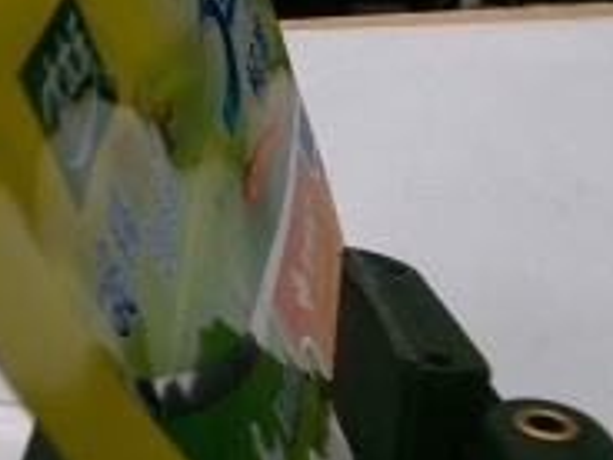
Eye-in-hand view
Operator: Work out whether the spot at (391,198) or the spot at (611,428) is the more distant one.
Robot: The spot at (391,198) is the farther one.
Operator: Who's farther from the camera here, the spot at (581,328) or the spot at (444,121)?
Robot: The spot at (444,121) is further away.
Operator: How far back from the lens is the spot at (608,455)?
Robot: The spot at (608,455) sits about 6.8 centimetres away.
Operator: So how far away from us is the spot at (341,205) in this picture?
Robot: That's 32.8 centimetres.
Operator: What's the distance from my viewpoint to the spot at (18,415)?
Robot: Somewhere near 25.0 centimetres.
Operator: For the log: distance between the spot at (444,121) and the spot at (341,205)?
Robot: Roughly 8.2 centimetres.
